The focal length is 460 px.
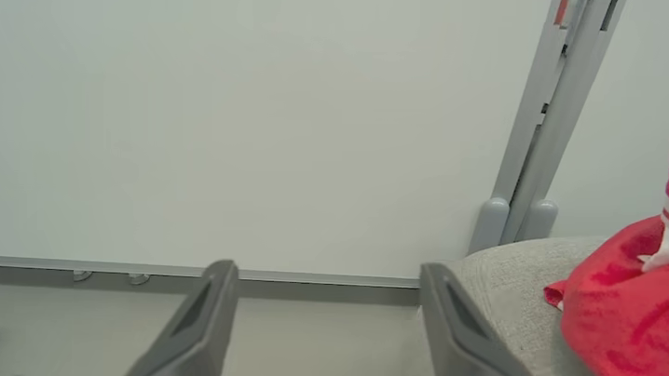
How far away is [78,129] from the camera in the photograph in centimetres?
58.8

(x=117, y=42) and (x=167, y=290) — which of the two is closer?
(x=117, y=42)

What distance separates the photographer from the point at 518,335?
0.301m

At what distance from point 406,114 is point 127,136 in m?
0.363

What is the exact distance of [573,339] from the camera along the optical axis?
248mm

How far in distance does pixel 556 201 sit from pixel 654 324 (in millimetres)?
469

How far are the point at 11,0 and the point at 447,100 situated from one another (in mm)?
519

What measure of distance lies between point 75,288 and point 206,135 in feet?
1.307

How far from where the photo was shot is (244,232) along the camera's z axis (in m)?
0.674

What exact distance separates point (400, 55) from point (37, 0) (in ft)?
1.367

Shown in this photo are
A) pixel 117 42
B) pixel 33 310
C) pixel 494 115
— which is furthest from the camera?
pixel 33 310

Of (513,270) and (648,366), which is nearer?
(648,366)

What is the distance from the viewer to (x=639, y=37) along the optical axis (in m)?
0.555

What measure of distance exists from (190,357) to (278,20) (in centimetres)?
50.8

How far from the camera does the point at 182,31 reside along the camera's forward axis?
21.04 inches

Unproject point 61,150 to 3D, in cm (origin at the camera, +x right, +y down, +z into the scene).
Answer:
(-36.8, -5.1, 60.1)

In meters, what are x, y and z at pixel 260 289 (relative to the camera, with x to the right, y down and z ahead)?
(-0.131, 0.180, 0.786)

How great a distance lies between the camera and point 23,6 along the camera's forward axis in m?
0.514

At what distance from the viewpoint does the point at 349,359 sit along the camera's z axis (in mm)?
668

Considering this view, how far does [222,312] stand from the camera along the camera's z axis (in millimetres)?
92

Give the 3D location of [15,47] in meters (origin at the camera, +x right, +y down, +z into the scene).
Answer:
(-0.379, -0.169, 0.534)

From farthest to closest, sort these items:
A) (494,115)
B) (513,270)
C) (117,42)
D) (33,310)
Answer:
(33,310) > (494,115) > (117,42) > (513,270)

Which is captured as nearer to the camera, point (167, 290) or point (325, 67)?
point (325, 67)
